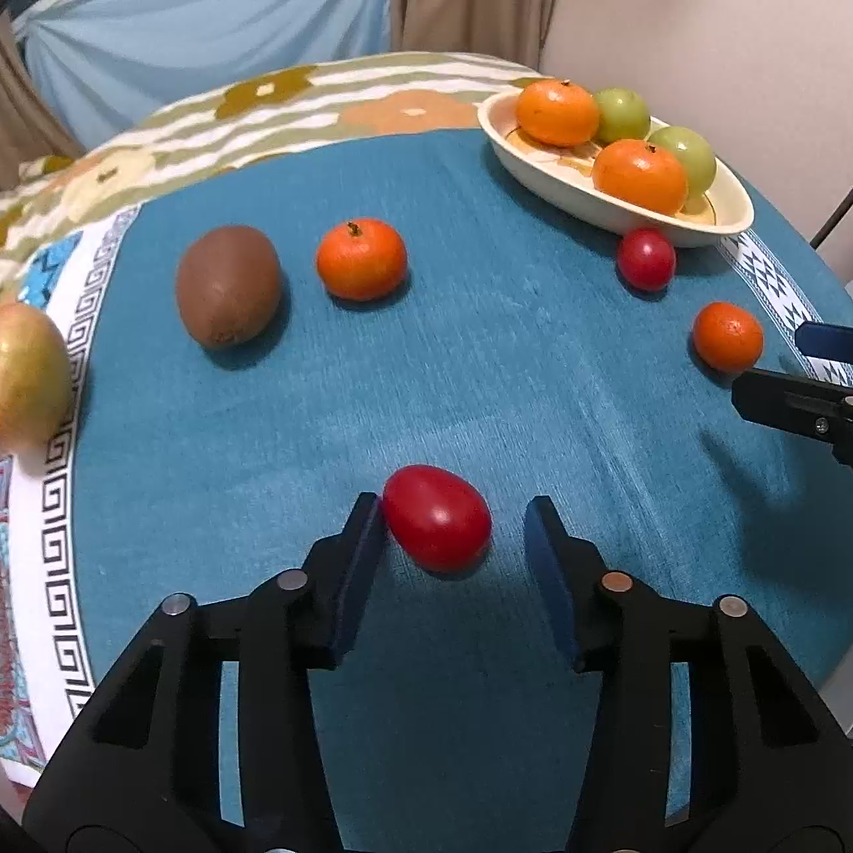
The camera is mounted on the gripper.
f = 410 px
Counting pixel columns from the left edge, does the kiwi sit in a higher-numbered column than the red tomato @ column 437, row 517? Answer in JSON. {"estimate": "no"}
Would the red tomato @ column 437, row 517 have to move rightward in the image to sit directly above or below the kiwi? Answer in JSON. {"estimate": "no"}
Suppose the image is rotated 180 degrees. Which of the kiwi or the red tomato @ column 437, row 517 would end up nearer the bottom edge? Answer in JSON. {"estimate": "the kiwi"}
